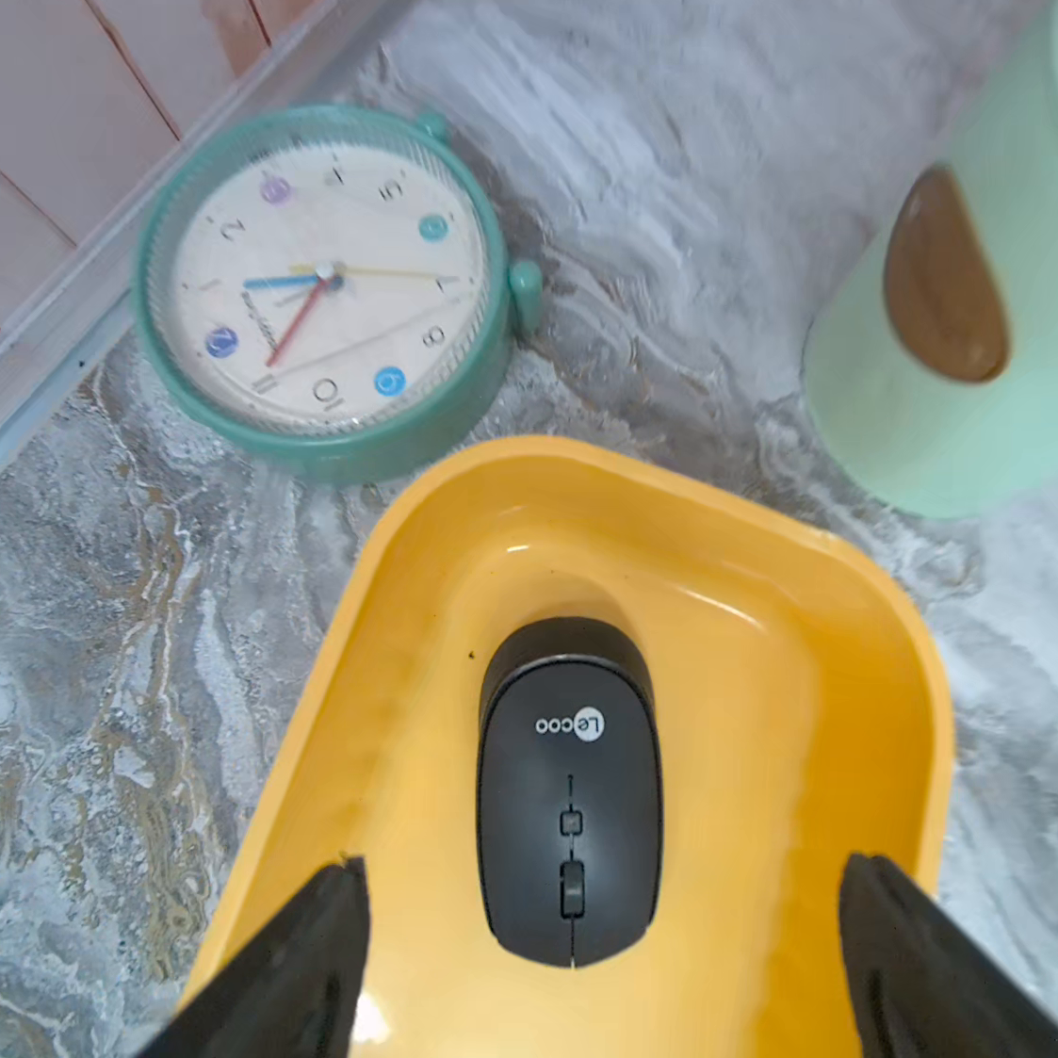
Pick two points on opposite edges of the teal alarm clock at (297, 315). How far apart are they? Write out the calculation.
Physical span ~ 12.3 cm
Opposite edges: (173, 395), (485, 196)
Span in the image = sqrt((485 - 173)**2 + (395 - 196)**2) = 370 px
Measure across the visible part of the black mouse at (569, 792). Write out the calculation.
Physical span ~ 5.7 cm
Opposite edges: (477, 792), (661, 792)
Span in the image = 661 - 477 = 184 px
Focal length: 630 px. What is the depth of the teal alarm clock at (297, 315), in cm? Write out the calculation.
Distance = focal length * physical span / span in the image = 630 * 12.3 / 370 = 20.9 cm
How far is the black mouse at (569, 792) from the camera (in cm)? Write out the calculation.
Distance = focal length * physical span / span in the image = 630 * 5.7 / 184 = 19.5 cm
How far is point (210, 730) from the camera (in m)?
0.218
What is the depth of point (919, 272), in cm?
17.4
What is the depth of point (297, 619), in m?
0.228
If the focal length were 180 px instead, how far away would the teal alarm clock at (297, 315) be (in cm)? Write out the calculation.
Distance = focal length * physical span / span in the image = 180 * 12.3 / 370 = 6.0 cm
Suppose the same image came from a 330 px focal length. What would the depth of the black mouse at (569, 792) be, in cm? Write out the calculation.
Distance = focal length * physical span / span in the image = 330 * 5.7 / 184 = 10.2 cm
